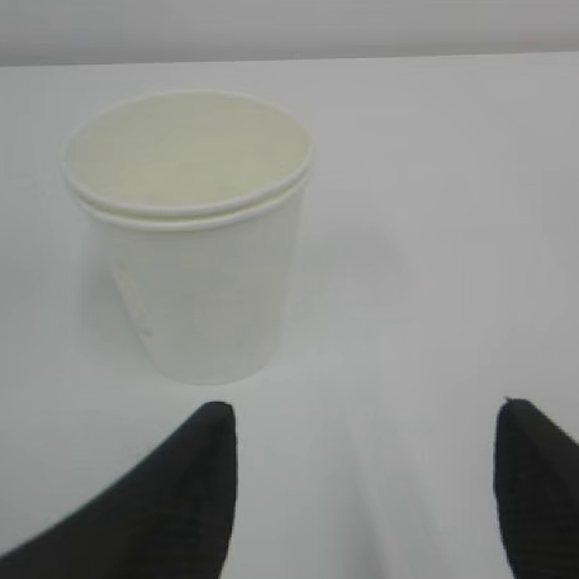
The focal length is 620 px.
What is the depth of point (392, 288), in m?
0.271
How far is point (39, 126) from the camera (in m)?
0.348
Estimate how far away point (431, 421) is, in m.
0.218
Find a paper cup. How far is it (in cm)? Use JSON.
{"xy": [191, 290], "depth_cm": 19.3}
